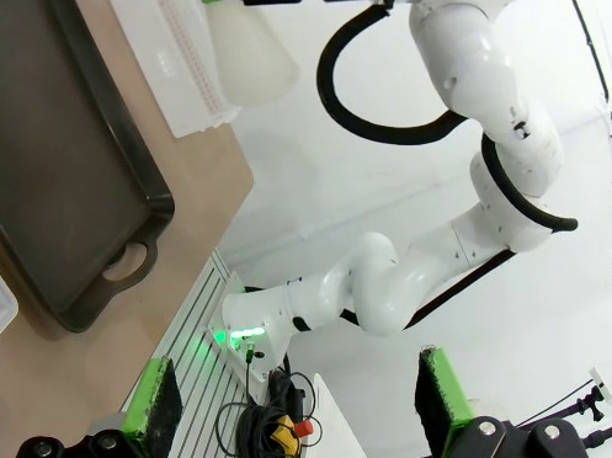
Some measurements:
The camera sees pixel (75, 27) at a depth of 18.8 inches.
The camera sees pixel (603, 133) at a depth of 56.3 inches.
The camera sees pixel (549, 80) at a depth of 54.4 inches.
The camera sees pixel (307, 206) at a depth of 69.6 inches.
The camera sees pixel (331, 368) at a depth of 77.8 inches.
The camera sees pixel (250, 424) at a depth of 35.5 inches.
